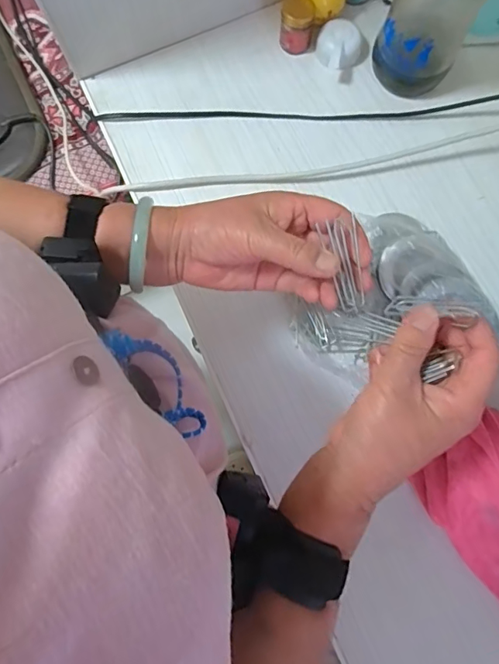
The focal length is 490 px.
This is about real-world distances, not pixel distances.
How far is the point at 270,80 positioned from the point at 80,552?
55.4 cm

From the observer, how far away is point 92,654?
5.85 inches

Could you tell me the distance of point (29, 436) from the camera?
16.8 cm

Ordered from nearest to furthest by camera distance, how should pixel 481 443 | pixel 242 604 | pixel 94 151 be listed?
1. pixel 242 604
2. pixel 481 443
3. pixel 94 151

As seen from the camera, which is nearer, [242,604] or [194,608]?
[194,608]

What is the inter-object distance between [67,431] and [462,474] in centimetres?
37.6

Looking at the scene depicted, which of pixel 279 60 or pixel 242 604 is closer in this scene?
pixel 242 604

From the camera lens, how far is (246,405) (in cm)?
51.6

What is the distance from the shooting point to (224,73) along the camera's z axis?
0.56 meters

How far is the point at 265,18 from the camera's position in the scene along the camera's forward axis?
58.7 cm

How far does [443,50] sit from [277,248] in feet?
1.14

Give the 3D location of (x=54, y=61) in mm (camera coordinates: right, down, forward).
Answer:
(-377, -524, 902)

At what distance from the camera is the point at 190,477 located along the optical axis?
8.14 inches

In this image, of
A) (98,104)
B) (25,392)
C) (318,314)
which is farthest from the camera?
(98,104)

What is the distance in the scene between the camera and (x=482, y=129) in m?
0.54

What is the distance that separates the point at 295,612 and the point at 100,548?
18.1 centimetres

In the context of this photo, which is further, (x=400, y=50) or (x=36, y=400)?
(x=400, y=50)

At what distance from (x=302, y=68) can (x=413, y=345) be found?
0.42 metres

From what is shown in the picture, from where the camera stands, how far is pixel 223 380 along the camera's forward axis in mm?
522

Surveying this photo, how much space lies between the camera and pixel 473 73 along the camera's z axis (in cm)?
57.2

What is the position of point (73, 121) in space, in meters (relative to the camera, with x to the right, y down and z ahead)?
(-0.330, -0.395, 0.881)

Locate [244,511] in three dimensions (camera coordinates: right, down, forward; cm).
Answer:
(-0.3, 11.5, 32.7)

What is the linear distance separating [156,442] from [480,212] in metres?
0.48
